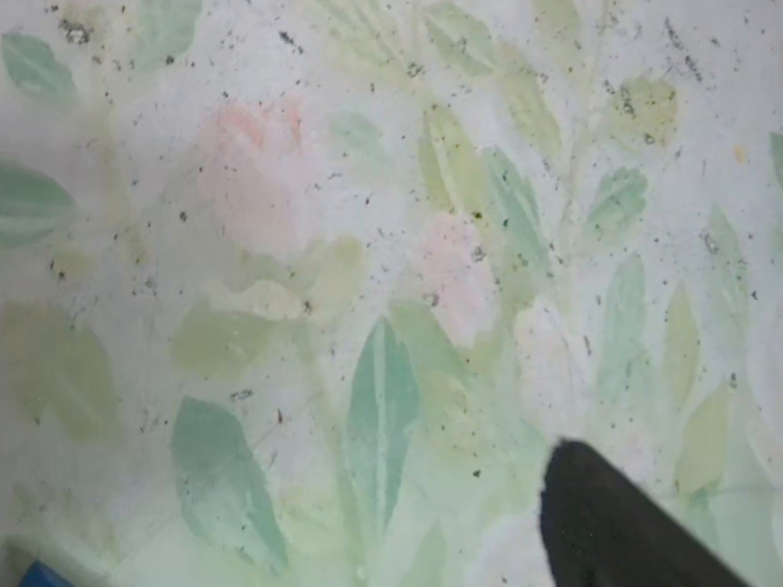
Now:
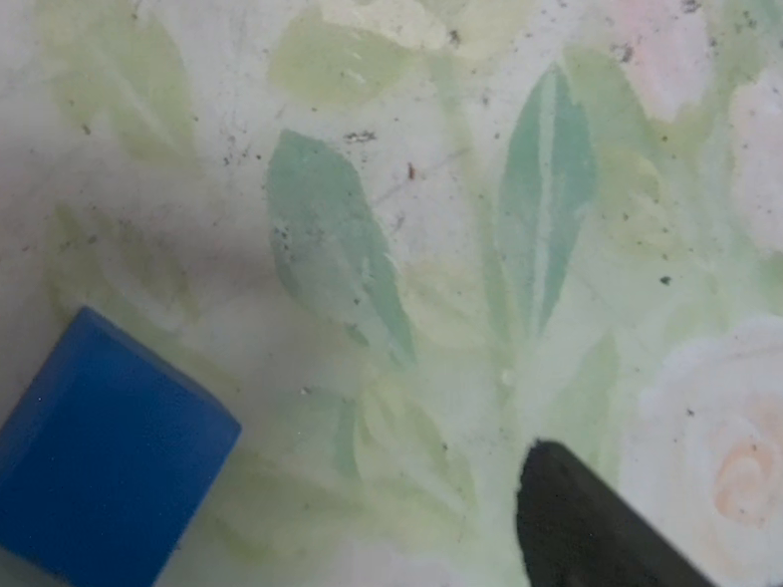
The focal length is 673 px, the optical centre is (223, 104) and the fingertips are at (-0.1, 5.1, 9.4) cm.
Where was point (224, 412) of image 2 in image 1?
out of view
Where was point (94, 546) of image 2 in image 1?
out of view
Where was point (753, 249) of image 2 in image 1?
[541, 438]
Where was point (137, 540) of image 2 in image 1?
out of view
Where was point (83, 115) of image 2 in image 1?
[34, 409]
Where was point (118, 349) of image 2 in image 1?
out of view
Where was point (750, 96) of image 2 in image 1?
[528, 318]
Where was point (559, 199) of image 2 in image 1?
[392, 421]
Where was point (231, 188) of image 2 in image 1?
[146, 451]
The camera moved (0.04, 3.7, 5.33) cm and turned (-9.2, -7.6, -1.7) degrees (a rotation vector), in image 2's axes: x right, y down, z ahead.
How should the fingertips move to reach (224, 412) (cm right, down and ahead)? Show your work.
Match in image 1: out of view, so can't triangulate
Depth by eye ≈ 10.9 cm
Right of the camera ≈ 0.0 cm
Down from the camera ≈ 4.7 cm
From the fingertips = (right, down, depth) − fingertips = (0.0, 4.7, 10.9) − (-0.1, 5.1, 9.4) = (0.1, -0.4, 1.5) cm
Would closing now pinch that exact spot? no
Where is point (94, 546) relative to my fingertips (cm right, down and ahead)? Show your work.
Match in image 1: out of view, so can't triangulate
Depth by eye ≈ 9.8 cm
Right of the camera ≈ -1.9 cm
Down from the camera ≈ 6.0 cm
From the fingertips = (right, down, depth) − fingertips = (-1.9, 6.0, 9.8) − (-0.1, 5.1, 9.4) = (-1.8, 0.9, 0.4) cm
Would closing now pinch that exact spot? maybe
